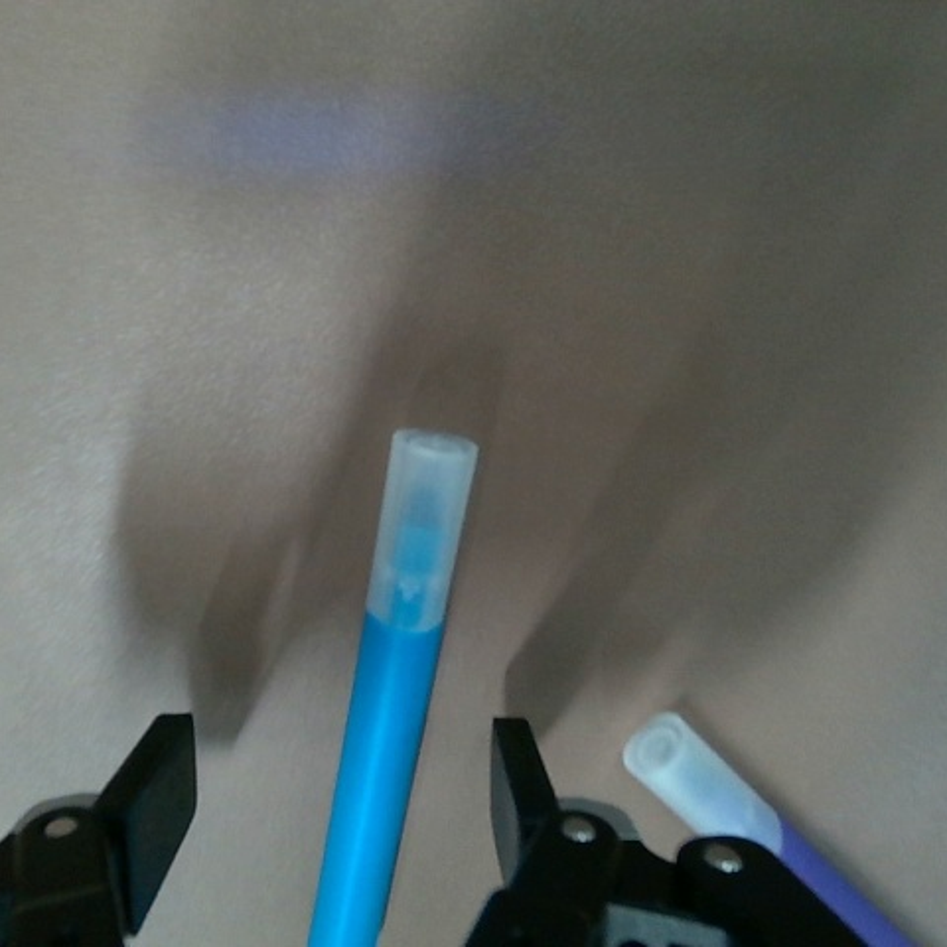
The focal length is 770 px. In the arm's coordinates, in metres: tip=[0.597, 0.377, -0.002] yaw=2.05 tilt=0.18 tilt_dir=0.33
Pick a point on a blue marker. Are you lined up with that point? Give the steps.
Blue marker: at (431, 464)
Where the gripper would land: (349, 754)
Gap right in the picture ≈ 0.018 m
Gap up in the picture ≈ 0.065 m
Picture right, in the arm's axes = (cos(yaw), sin(yaw)) = (cos(2.05), sin(2.05)) = (-0.461, 0.887)
Picture up, in the arm's axes = (-sin(yaw), cos(yaw)) = (-0.887, -0.461)
Move = gap right × picture right + gap up × picture up = 0.018 × (-0.461, 0.887) + 0.065 × (-0.887, -0.461) = (-0.066, -0.014) m
New position = tip + move = (0.597, 0.377) + (-0.066, -0.014) = (0.531, 0.363) m
Length of the move = √((-0.066)² + (-0.014)²) = 0.067 m
Lined up (within 0.02 m)? 0.067 ≥ 0.02, so no
